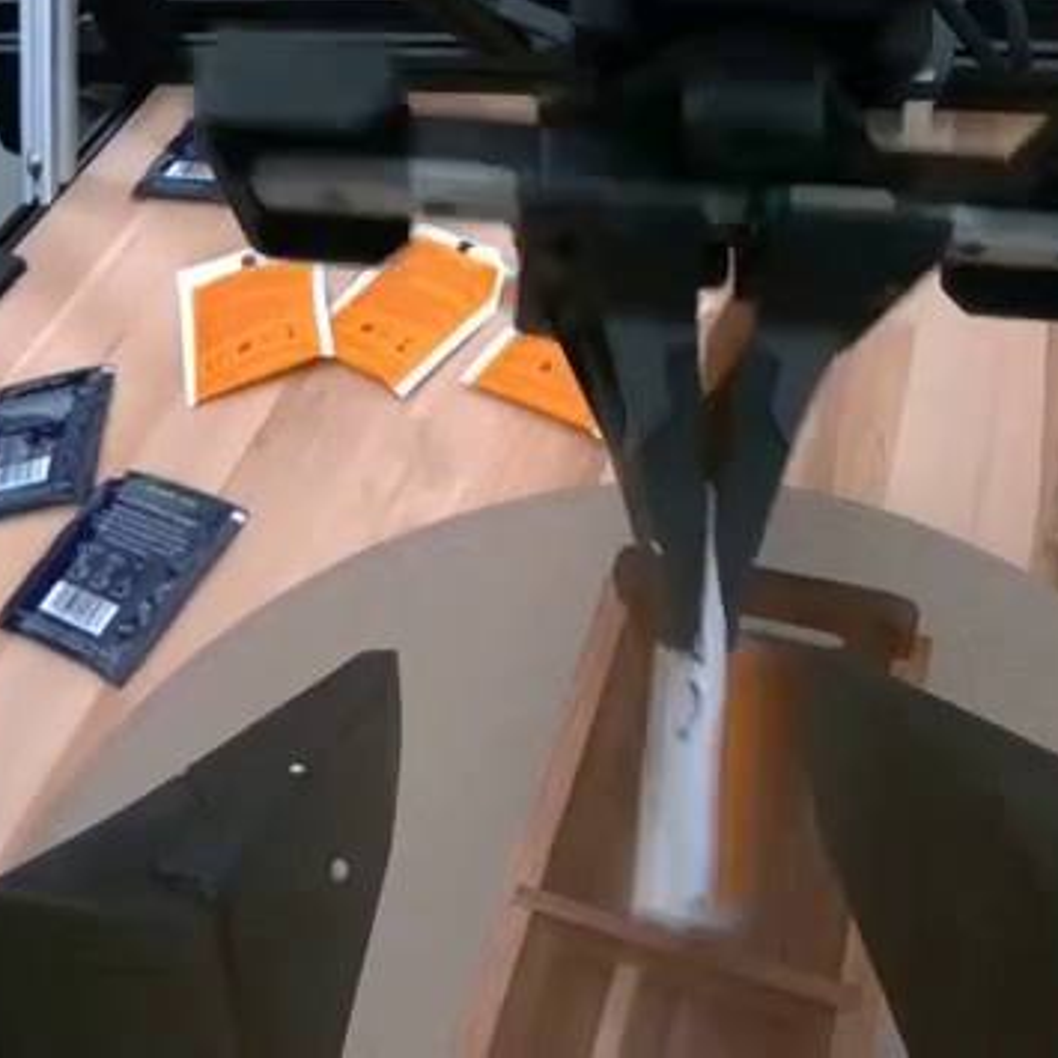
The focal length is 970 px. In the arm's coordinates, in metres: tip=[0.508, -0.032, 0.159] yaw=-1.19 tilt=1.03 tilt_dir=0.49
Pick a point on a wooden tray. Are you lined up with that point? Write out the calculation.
Wooden tray: at (603, 984)
Spot straight below the gripper: (642, 852)
Error right in the picture ≈ -0.016 m
Error up in the picture ≈ 0.002 m
Picture right, in the arm's axes = (cos(yaw), sin(yaw)) = (cos(-1.19), sin(-1.19)) = (0.372, -0.928)
Picture up, in the arm's axes = (-sin(yaw), cos(yaw)) = (0.928, 0.372)
Move = error right × picture right + error up × picture up = -0.016 × (0.372, -0.928) + 0.002 × (0.928, 0.372) = (-0.004, 0.016) m
Goal = tip + move = (0.508, -0.032) + (-0.004, 0.016) = (0.504, -0.016) m
Length of the move = √((-0.004)² + 0.016²) = 0.016 m
Lined up (within 0.02 m)? 0.016 < 0.02, so yes
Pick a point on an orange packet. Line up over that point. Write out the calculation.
Orange packet: at (251, 299)
Spot straight below the gripper: (642, 852)
Error right in the picture ≈ -0.155 m
Error up in the picture ≈ 0.282 m
Picture right, in the arm's axes = (cos(yaw), sin(yaw)) = (cos(-1.19), sin(-1.19)) = (0.372, -0.928)
Picture up, in the arm's axes = (-sin(yaw), cos(yaw)) = (0.928, 0.372)
Move = error right × picture right + error up × picture up = -0.155 × (0.372, -0.928) + 0.282 × (0.928, 0.372) = (0.204, 0.249) m
Goal = tip + move = (0.508, -0.032) + (0.204, 0.249) = (0.712, 0.217) m
Length of the move = √(0.204² + 0.249²) = 0.322 m
Lined up already (within 0.02 m)? 0.322 ≥ 0.02, so no
